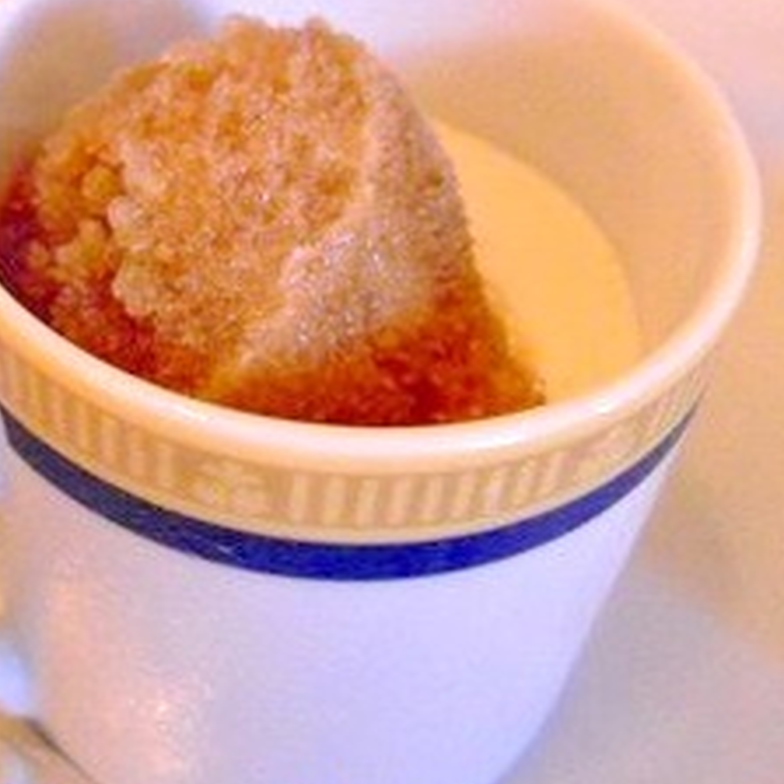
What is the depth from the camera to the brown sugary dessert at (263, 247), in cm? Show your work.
Edges: (0, 240), (474, 240)
Physical size across the view ≈ 4.2 cm
Apparent size = 474 - 0 = 474 px
Focal length ≈ 1270 px
Depth = focal length * physical size / apparent size = 1270 * 4.2 / 474 = 11.3 cm
